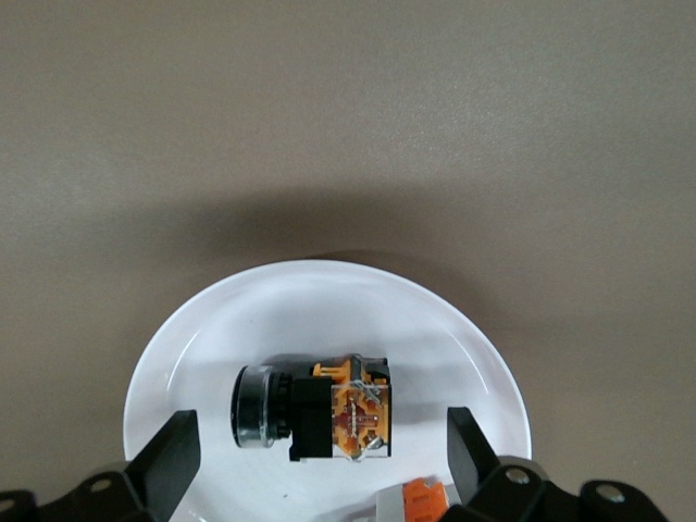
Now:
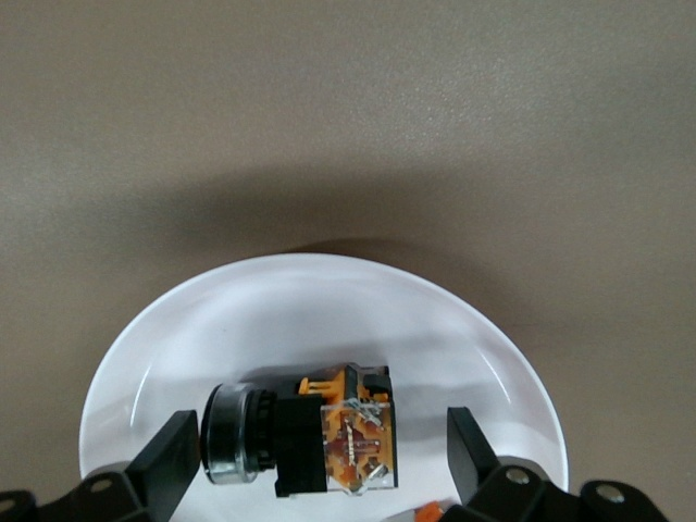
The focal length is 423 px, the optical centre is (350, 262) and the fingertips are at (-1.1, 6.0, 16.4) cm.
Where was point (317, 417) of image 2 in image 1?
[327, 395]
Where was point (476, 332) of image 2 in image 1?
[462, 332]
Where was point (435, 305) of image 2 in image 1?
[428, 308]
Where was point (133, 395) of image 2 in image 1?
[169, 376]
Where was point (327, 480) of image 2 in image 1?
[333, 447]
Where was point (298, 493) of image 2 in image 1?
[308, 458]
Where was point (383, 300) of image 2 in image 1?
[385, 301]
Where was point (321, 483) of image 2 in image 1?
[327, 450]
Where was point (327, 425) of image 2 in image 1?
[336, 401]
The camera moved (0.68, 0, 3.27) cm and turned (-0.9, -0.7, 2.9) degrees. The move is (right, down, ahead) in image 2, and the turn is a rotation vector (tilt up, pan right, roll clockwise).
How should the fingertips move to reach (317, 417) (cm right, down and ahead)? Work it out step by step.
In image 1: (327, 395)
Lens distortion: small
Without the rotation = (327, 395) rotated by (0.9, 0.7, -2.9) degrees = (339, 389)
Disparity in y = 389 − 417 = -28 px
Pixels from centre = 389 − 262 = 127 px
Depth = (focal length × move down − pixels from centre × move ahead) / disparity = (423 × 0 − 127 × 3.27) / (-28) = (0 − 415.29) / (-28) = -415.29 / (-28) = 14.8 cm
Right of the camera = (x − centre x) × depth / focal length = (317 − 350) × 14.8 / 423 = -1.2 cm
Down from the camera = (y − centre y) × depth / focal length = (417 − 262) × 14.8 / 423 = 5.4 cm
From the fingertips = (right, down, depth) − fingertips = (-1.2, 5.4, 14.8) − (-1.1, 6.0, 16.4) = (-0.1, -0.6, -1.6) cm
Between the fingers? yes
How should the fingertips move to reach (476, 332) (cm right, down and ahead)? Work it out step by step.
In image 1: (462, 332)
Lens distortion: small
Without the rotation = (462, 332) rotated by (0.9, 0.7, -2.9) degrees = (471, 320)
Disparity in y = 320 − 332 = -12 px
Pixels from centre = 320 − 262 = 58 px
Depth = (focal length × move down − pixels from centre × move ahead) / disparity = (423 × 0 − 58 × 3.27) / (-12) = (0 − 189.66) / (-12) = -189.66 / (-12) = 15.8 cm
Right of the camera = (x − centre x) × depth / focal length = (476 − 350) × 15.8 / 423 = 4.7 cm
Down from the camera = (y − centre y) × depth / focal length = (332 − 262) × 15.8 / 423 = 2.6 cm
From the fingertips = (right, down, depth) − fingertips = (4.7, 2.6, 15.8) − (-1.1, 6.0, 16.4) = (5.8, -3.4, -0.6) cm
Between the fingers? no
